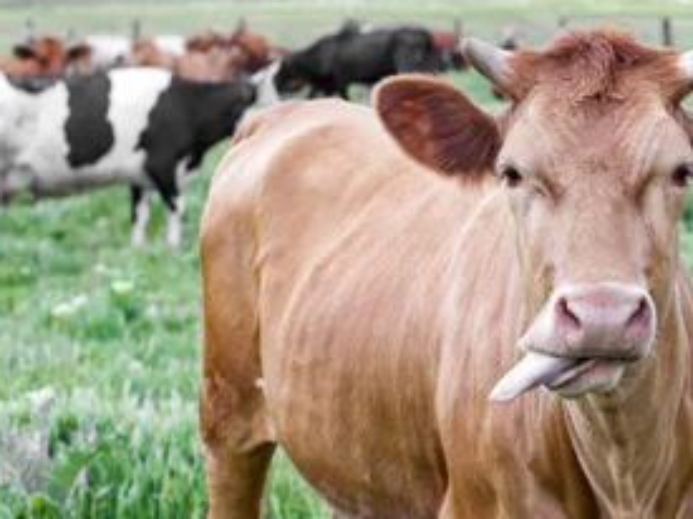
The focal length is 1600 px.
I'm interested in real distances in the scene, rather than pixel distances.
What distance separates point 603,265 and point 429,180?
1470mm

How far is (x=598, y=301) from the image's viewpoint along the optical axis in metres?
2.57

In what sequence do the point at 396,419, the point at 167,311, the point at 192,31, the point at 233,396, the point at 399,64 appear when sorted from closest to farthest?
the point at 396,419
the point at 233,396
the point at 167,311
the point at 399,64
the point at 192,31

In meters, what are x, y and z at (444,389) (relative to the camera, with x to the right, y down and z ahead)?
(0.21, 0.27, 3.37)

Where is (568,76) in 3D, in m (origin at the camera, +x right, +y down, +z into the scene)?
(0.42, -0.34, 3.01)

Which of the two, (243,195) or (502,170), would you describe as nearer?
(502,170)

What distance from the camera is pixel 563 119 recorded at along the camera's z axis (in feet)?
9.58

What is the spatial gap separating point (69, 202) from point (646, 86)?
1361 cm

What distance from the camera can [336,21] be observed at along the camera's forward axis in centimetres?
5526

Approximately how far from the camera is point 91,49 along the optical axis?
101 feet

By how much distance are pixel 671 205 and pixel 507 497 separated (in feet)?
2.20

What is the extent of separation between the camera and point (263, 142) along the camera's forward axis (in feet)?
15.7

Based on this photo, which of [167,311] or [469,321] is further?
[167,311]

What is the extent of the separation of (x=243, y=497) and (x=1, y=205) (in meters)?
11.3

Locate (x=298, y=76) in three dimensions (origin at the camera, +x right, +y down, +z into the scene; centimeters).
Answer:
(-70, -271, 2420)

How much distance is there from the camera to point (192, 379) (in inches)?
287

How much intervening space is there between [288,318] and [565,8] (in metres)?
64.7

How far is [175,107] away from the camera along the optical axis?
15076 mm

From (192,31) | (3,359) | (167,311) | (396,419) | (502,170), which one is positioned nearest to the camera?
(502,170)

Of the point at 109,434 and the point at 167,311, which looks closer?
the point at 109,434

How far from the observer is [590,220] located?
2.76 meters

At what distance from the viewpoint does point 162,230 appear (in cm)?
1487

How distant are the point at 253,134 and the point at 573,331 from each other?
2541 mm
